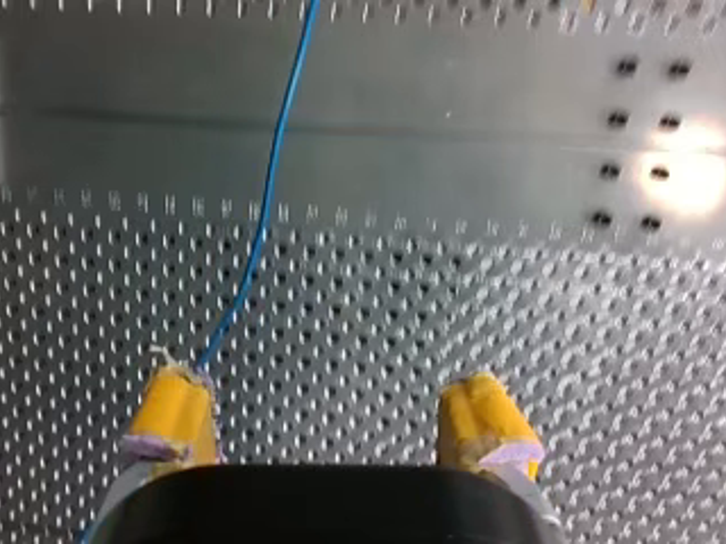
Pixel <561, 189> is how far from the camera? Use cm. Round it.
45 cm

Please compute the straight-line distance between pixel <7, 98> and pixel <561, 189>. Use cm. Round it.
37 cm

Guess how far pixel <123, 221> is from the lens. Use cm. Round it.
47 cm

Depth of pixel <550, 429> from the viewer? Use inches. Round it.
19 in

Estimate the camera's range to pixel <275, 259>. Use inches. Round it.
19 in

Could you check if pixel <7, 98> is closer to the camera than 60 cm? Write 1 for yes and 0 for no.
1

